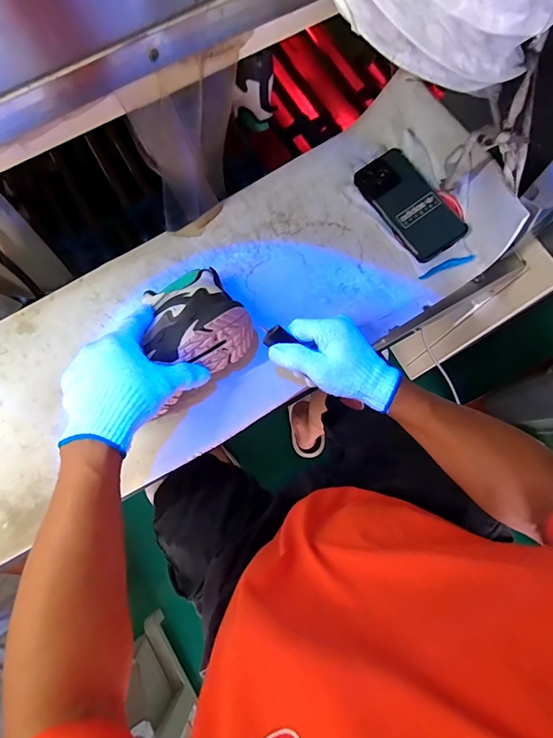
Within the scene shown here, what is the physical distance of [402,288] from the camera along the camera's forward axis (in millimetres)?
551

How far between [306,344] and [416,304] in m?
0.185

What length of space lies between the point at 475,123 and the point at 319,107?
249 millimetres

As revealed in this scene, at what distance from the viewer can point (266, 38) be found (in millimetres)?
396

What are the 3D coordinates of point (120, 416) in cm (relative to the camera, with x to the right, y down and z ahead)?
(-14.7, 4.5, 37.9)

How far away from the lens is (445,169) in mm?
552

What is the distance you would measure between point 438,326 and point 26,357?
2.292 ft

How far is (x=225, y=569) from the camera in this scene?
0.566 meters

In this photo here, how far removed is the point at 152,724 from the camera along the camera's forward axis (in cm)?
89.3

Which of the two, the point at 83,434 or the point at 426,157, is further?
the point at 426,157

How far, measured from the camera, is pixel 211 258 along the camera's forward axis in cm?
56.8

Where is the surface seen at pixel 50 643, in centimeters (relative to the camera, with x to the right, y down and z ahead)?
(-17.3, 21.1, 30.7)

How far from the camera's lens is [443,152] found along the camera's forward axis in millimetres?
584

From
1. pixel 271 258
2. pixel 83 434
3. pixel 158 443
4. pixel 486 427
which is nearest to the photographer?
pixel 83 434

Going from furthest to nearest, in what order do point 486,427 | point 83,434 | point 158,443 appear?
point 158,443, point 486,427, point 83,434

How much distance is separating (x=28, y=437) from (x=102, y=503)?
23.4cm

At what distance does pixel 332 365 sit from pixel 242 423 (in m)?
0.156

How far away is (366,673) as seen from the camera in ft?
0.752

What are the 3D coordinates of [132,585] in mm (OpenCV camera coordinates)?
(-395, 597, 1102)

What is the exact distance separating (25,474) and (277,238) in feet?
1.517

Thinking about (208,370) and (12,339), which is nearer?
(208,370)

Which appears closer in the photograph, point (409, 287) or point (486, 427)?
point (486, 427)

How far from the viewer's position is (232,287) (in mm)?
562
